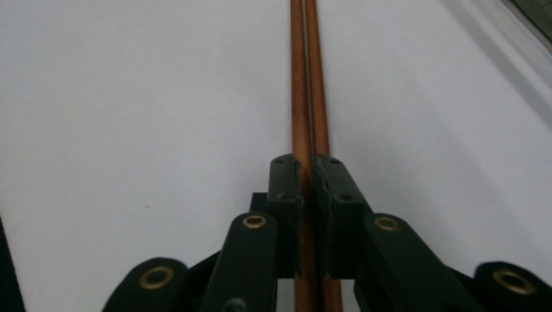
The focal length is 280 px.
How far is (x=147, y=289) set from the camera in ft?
0.171

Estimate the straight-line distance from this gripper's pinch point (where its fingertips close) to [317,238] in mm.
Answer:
35

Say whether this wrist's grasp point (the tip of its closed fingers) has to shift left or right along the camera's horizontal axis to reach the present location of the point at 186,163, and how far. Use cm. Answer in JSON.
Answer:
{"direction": "left", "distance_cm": 4.7}

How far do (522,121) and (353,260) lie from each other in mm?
117

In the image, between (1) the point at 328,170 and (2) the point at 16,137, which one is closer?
(1) the point at 328,170

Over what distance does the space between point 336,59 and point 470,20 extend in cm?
7.6

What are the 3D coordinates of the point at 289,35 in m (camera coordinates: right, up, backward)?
(0.007, 0.060, -0.141)

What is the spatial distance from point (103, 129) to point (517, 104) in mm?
190

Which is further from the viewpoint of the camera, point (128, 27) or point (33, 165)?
point (128, 27)

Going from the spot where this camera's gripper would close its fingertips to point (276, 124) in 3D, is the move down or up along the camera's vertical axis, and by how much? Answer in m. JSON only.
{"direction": "up", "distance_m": 0.021}

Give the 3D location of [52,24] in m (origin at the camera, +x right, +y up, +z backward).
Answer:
(-0.113, 0.067, -0.143)

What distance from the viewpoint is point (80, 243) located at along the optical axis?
0.110 metres

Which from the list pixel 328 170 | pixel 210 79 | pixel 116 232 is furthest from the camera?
pixel 210 79

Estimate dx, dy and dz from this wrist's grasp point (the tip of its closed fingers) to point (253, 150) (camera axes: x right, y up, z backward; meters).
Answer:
(-0.019, 0.009, -0.010)

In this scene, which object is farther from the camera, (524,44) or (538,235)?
(524,44)

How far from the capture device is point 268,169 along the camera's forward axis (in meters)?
0.118

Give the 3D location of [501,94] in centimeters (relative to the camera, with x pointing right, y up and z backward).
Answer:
(10.7, 2.9, -13.3)

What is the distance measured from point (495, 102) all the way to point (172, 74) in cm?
15.2

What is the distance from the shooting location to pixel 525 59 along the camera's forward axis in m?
0.139

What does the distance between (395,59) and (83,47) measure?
15.3 centimetres

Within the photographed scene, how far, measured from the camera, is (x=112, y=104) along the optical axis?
5.07 inches

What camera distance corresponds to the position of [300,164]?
9.3 cm

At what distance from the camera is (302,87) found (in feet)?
0.418

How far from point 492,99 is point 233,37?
0.418 ft

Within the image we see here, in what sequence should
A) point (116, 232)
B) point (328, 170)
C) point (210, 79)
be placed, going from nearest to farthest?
point (328, 170) → point (116, 232) → point (210, 79)

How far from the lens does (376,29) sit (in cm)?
14.4

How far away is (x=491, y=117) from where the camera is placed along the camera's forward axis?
129 millimetres
